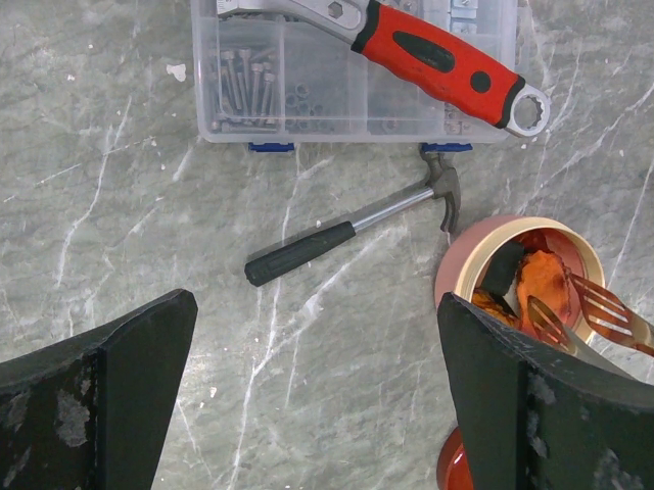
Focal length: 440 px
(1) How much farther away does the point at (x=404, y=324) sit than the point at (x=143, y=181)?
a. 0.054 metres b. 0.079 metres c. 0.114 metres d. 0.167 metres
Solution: a.
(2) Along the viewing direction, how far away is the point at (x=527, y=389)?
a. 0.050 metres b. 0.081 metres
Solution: b.
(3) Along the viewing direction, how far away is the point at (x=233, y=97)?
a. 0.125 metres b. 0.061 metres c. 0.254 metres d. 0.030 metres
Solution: c.
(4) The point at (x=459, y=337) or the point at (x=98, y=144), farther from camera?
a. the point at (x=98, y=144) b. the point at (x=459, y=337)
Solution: a.
